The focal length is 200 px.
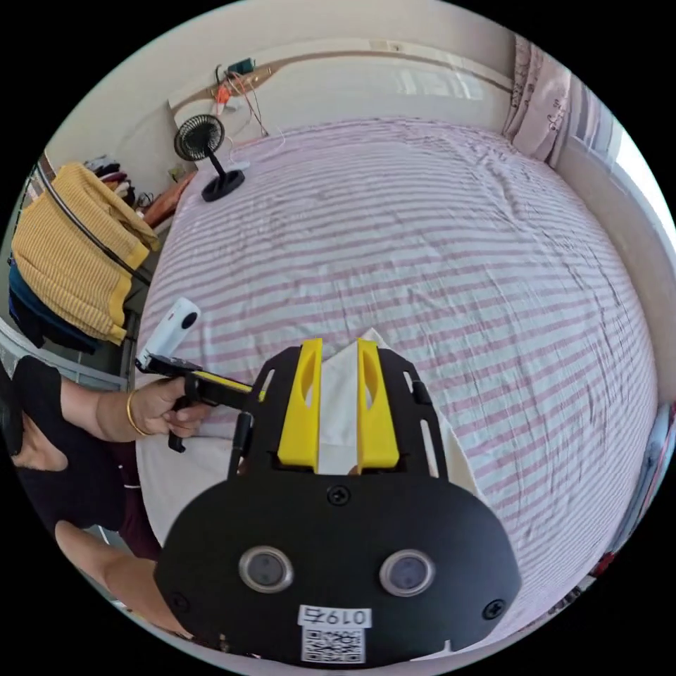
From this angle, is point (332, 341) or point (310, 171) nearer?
point (332, 341)

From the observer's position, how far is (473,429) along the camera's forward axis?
0.273 meters

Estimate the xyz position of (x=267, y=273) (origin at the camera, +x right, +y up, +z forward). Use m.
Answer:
(-0.165, 0.158, 0.416)

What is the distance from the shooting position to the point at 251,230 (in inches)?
18.85

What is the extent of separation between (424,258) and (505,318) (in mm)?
214

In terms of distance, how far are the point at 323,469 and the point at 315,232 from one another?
1.644 feet

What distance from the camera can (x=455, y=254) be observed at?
1.241 ft

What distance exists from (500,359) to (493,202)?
0.553 m

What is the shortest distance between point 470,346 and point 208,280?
24.58 inches

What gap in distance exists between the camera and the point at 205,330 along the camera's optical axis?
0.393 metres

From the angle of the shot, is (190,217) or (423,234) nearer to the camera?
(423,234)

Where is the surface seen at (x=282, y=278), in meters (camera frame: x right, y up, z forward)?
(-0.126, 0.140, 0.406)

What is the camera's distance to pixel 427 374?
12.35 inches

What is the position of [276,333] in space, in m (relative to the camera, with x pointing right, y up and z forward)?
(-0.124, 0.019, 0.367)

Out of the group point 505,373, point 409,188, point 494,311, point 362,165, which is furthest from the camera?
point 362,165

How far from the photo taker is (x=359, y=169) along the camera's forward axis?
528 millimetres

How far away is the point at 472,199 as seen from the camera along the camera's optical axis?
1.441 feet

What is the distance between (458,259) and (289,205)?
0.485m

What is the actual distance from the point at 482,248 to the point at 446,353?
0.301 metres

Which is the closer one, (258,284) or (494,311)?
(494,311)

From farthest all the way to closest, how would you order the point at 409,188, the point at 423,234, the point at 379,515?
the point at 409,188 > the point at 423,234 > the point at 379,515

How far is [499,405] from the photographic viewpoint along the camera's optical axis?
275 millimetres

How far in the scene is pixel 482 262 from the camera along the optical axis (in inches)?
14.32
